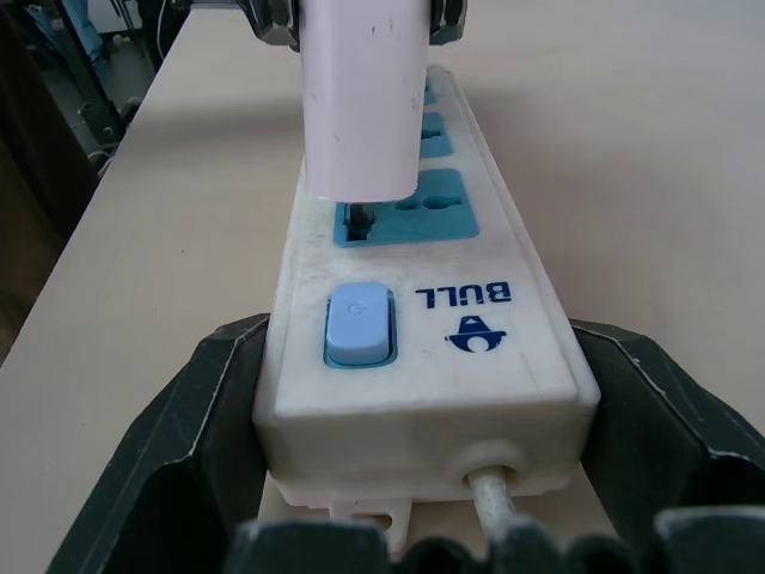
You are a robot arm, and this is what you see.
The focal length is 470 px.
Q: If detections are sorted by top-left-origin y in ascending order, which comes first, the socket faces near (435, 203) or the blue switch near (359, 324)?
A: the socket faces
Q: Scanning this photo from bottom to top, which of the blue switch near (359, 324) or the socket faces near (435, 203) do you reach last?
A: the socket faces
